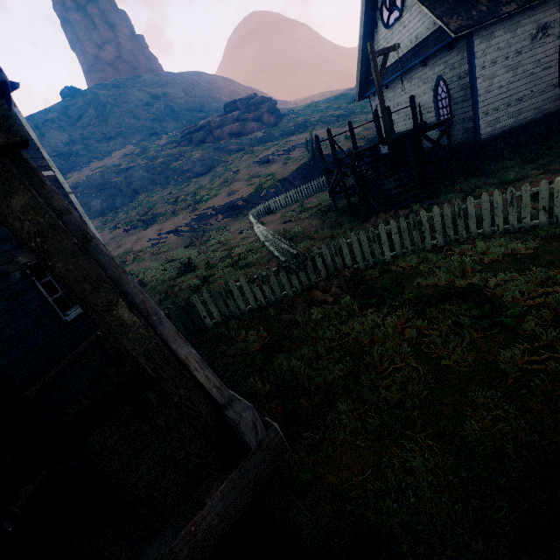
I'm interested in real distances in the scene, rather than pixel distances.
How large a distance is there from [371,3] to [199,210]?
748 inches

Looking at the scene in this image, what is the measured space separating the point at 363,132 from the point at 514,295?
97.4ft

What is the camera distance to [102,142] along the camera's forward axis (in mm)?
55031

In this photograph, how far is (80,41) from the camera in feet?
215

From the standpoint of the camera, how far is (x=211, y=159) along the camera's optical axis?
3884cm

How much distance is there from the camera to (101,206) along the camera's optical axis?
39094 mm

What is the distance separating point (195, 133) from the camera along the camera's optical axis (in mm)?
45594

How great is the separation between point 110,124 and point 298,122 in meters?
40.0

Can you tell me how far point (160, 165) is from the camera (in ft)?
136

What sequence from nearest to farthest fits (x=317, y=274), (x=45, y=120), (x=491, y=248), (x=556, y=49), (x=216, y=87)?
(x=491, y=248)
(x=317, y=274)
(x=556, y=49)
(x=45, y=120)
(x=216, y=87)

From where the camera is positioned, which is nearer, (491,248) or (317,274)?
(491,248)

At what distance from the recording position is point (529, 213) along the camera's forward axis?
6.06 m

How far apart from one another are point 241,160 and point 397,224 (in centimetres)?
3351

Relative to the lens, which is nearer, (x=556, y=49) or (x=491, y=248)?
(x=491, y=248)

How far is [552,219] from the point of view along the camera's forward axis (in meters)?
5.97

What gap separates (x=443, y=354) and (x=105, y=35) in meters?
93.5

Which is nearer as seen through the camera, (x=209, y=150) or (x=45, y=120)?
(x=209, y=150)

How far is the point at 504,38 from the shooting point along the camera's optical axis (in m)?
10.7

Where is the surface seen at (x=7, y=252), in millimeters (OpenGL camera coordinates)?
(-5768, 583, -5926)

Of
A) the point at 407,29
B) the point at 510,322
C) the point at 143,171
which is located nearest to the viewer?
the point at 510,322

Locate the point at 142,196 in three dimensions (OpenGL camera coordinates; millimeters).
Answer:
(-19088, 11574, -38781)

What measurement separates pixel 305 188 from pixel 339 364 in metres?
20.7

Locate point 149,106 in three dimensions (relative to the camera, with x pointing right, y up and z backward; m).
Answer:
(-27.83, 36.95, -59.56)
